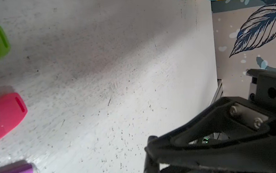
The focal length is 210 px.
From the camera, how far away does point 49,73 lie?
0.529 ft

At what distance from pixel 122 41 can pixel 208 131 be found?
0.139m

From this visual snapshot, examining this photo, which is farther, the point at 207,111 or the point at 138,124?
the point at 138,124

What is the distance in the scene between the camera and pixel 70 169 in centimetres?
18.1

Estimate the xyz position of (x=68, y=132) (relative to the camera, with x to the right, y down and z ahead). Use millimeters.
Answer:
(-56, 34, 177)

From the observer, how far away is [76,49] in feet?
0.594

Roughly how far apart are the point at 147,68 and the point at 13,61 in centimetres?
17.3

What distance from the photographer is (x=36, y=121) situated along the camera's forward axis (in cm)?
15.4

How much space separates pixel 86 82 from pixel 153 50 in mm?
135

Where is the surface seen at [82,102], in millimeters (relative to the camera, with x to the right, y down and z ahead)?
(-48, 13, 189)

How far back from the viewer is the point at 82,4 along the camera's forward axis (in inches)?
7.31

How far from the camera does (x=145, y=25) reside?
0.277 metres

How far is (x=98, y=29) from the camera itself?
0.665 feet

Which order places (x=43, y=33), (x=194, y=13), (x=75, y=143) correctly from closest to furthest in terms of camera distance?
(x=43, y=33), (x=75, y=143), (x=194, y=13)

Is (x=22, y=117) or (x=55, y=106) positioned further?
(x=55, y=106)

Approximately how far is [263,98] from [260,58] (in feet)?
1.914

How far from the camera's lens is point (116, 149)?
23.3 centimetres
